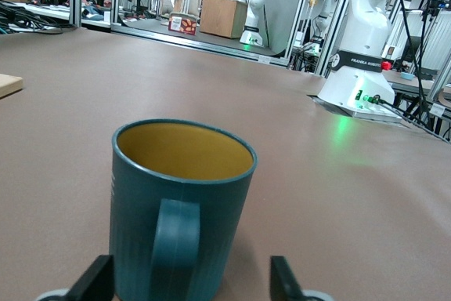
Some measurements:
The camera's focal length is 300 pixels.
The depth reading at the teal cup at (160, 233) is 121 mm.
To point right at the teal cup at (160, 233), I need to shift 10 mm to the left and 32 mm up.
